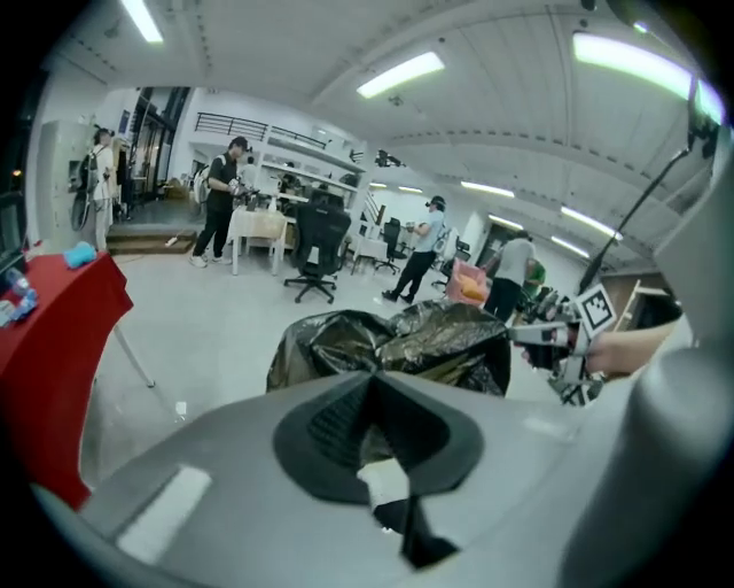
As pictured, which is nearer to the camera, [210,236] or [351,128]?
[210,236]

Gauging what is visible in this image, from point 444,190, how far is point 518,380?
539.3 cm

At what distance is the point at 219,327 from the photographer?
1.12 metres

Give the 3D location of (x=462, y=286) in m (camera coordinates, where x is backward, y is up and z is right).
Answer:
(-2.393, 0.026, 1.412)

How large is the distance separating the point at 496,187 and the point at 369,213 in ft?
14.81

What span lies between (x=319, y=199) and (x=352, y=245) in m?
1.48

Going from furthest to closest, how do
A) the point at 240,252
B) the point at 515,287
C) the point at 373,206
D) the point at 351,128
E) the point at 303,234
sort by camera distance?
the point at 373,206 → the point at 351,128 → the point at 240,252 → the point at 515,287 → the point at 303,234

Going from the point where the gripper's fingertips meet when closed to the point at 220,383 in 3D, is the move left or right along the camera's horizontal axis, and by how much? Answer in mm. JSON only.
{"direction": "left", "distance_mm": 903}

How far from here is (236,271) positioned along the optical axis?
5.926ft

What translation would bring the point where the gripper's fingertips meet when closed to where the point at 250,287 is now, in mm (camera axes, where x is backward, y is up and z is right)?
(-1606, 60, -1324)

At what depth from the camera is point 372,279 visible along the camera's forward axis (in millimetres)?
3072

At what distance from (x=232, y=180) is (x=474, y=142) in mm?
3357

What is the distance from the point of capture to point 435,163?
3.81 metres

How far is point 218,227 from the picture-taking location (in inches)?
67.92

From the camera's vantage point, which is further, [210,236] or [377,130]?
[377,130]

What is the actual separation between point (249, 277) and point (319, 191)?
1.38m

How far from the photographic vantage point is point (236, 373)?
0.88m

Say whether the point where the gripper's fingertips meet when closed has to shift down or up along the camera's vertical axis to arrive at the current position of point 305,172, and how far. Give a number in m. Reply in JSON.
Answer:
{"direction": "up", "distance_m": 1.889}

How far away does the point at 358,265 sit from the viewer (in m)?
3.53

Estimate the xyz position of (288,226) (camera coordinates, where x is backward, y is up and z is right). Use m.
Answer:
(-2.659, 1.032, -1.338)

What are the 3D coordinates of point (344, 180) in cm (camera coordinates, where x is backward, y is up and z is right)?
(-296.2, 204.4, -44.8)

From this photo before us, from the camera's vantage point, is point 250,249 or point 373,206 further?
point 373,206

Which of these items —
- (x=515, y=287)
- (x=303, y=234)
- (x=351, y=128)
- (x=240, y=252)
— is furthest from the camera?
(x=351, y=128)

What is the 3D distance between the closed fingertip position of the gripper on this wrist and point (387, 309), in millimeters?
2175

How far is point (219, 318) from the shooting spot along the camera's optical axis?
119.0 cm

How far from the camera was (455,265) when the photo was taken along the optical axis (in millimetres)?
2789

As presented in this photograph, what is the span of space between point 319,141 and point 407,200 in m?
5.38
